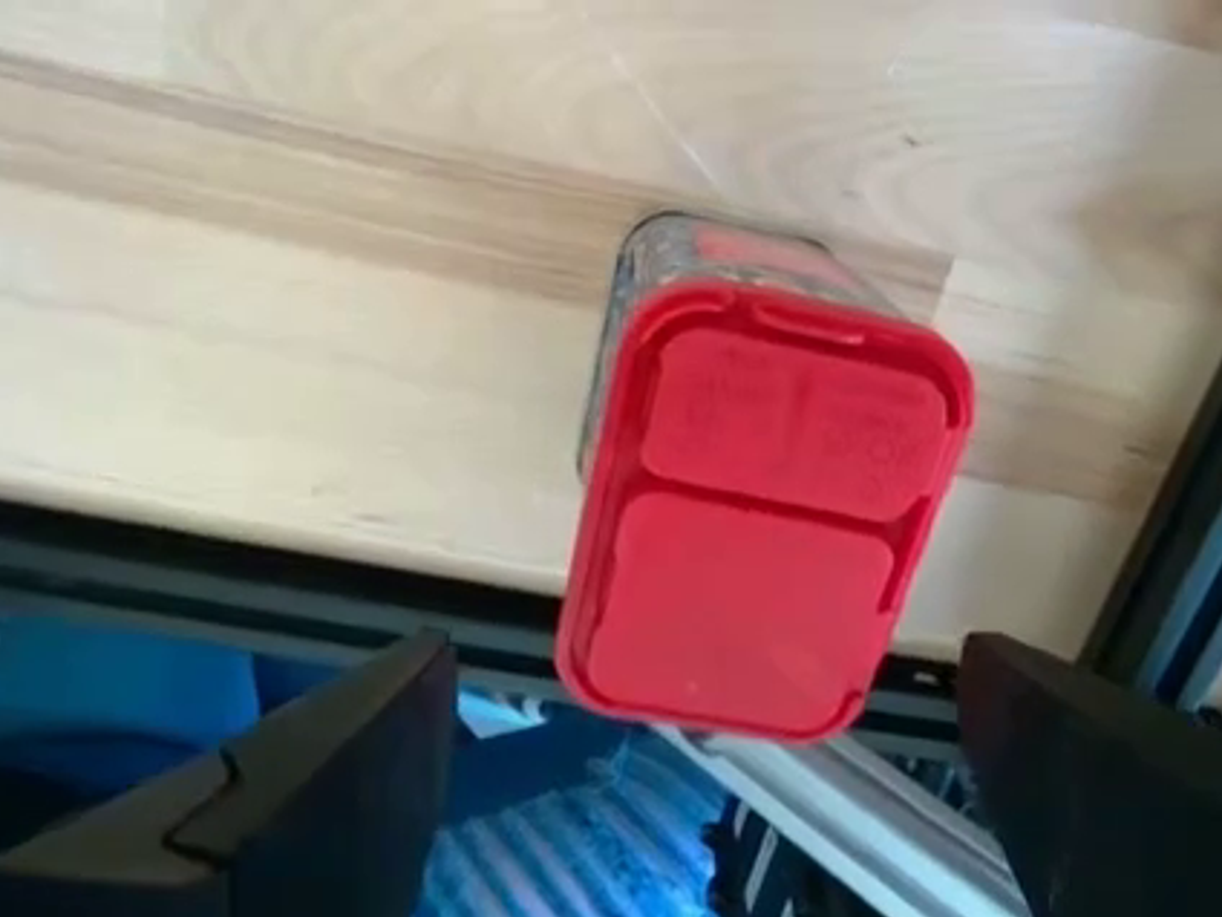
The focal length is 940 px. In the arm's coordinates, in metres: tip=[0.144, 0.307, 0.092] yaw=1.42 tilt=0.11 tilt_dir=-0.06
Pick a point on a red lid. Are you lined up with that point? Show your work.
Red lid: at (791, 402)
Spot straight below the gripper: (705, 572)
Error right in the picture: about 0.011 m
Error up in the picture: about 0.024 m
Picture right, in the arm's axes = (cos(yaw), sin(yaw)) = (cos(1.42), sin(1.42)) = (0.150, 0.989)
Picture up, in the arm's axes = (-sin(yaw), cos(yaw)) = (-0.989, 0.150)
Move = error right * picture right + error up * picture up = 0.011 * (0.150, 0.989) + 0.024 * (-0.989, 0.150) = (-0.022, 0.014) m
Goal = tip + move = (0.144, 0.307) + (-0.022, 0.014) = (0.122, 0.321) m
Distance to move = sqrt((-0.022)^2 + 0.014^2) = 0.026 m
Lined up (within 0.02 m)? 0.026 >= 0.02, so no
